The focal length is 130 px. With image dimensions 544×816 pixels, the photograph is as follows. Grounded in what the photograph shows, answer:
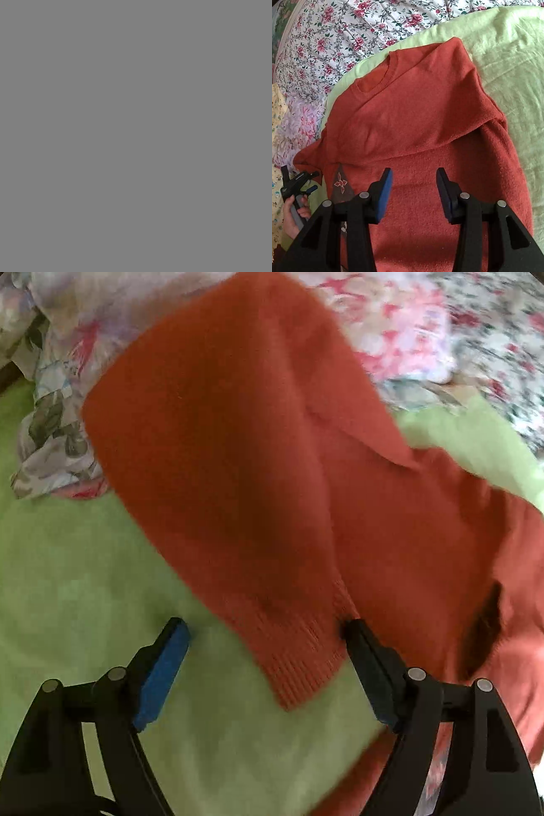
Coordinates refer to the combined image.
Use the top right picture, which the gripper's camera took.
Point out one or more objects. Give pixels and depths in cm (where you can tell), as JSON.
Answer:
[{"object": "white floral quilt", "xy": [342, 42], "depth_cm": 28.8}, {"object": "sweater", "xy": [415, 117], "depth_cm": 21.6}, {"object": "pale green sheet", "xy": [530, 105]}, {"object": "small flower motif", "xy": [341, 185], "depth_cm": 27.7}, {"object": "pink-flowered cloth", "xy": [300, 125]}]

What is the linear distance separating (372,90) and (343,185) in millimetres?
256

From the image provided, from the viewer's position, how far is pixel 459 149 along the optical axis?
0.17 meters

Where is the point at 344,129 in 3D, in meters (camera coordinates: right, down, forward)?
(-0.182, -0.019, 0.336)

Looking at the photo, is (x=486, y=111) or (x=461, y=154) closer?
(x=486, y=111)

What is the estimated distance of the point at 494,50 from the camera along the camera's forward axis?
17.7cm

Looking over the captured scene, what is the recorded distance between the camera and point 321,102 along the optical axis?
1.618 feet

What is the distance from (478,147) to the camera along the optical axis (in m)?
0.15

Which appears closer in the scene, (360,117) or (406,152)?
(406,152)

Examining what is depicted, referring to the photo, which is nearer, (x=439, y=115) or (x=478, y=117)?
(x=478, y=117)

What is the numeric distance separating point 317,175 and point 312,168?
55 mm

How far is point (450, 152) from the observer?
0.18 metres

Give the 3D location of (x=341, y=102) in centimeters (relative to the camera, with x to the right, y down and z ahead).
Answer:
(-22.3, -11.1, 37.7)

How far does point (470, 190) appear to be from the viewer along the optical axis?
14.5cm

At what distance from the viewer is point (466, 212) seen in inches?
2.31

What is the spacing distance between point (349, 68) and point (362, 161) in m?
0.35

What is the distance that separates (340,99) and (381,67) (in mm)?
180

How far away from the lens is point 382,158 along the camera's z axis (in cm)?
23.6
